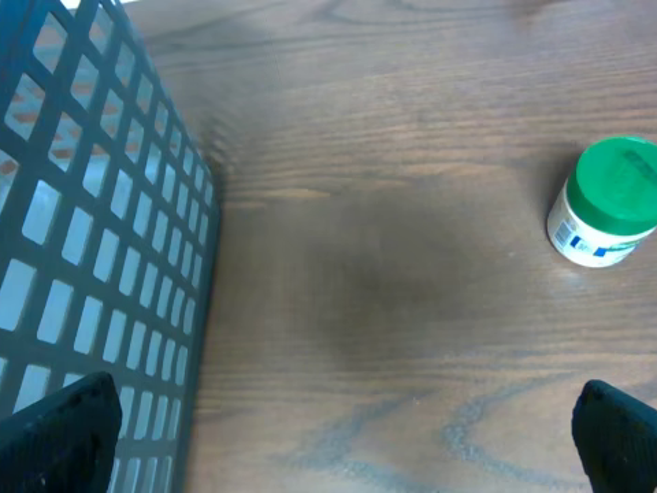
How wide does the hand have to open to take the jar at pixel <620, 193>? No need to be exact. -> 0.06 m
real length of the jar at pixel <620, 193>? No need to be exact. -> 0.10 m
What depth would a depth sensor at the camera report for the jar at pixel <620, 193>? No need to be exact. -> 0.29 m
